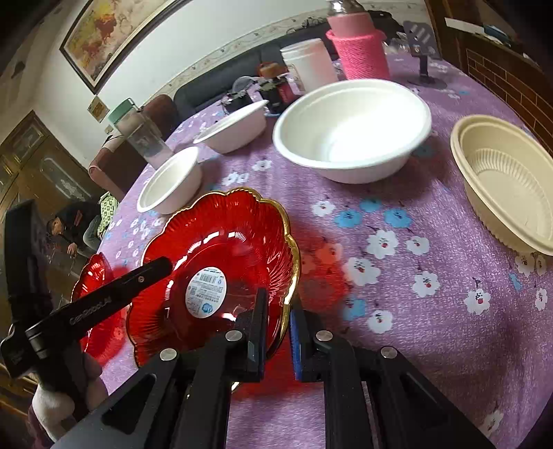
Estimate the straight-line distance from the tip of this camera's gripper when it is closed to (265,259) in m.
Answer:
0.03

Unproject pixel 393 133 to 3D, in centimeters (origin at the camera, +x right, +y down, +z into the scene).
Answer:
(12.2, -10.7, 17.2)

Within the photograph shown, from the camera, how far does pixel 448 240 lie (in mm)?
118

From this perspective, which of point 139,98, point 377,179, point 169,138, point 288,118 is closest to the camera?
point 377,179

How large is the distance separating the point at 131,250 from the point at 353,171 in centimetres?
35.5

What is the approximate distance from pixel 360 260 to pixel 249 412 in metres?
0.14

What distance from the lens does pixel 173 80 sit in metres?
1.33

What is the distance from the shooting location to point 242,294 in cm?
15.4

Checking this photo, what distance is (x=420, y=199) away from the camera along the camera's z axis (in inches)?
5.71

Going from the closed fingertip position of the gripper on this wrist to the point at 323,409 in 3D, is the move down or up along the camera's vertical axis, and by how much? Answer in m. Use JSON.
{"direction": "down", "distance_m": 0.072}

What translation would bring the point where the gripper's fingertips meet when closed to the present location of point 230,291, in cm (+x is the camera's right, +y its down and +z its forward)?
(-3.4, 0.5, 3.0)

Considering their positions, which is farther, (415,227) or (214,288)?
(214,288)

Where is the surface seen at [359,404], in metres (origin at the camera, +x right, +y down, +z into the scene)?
(0.024, 0.047, 0.042)

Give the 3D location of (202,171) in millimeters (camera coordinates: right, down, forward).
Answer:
(-116, -110, 325)

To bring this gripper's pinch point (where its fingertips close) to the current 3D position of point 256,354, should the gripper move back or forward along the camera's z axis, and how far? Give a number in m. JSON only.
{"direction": "back", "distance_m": 0.059}

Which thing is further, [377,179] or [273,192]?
[273,192]

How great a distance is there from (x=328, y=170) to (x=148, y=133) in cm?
45.8

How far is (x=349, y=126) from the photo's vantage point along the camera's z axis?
210 millimetres

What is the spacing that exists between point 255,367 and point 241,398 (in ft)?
0.31

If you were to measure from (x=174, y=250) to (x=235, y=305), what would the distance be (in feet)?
0.29

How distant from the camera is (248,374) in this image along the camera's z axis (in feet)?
0.21

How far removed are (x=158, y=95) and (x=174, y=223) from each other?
201.6 centimetres

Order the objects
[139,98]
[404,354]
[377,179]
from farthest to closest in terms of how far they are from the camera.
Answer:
[139,98] > [377,179] > [404,354]

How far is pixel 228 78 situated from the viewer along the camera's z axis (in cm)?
114.3

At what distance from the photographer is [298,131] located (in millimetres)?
205

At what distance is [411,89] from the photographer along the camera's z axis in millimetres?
227
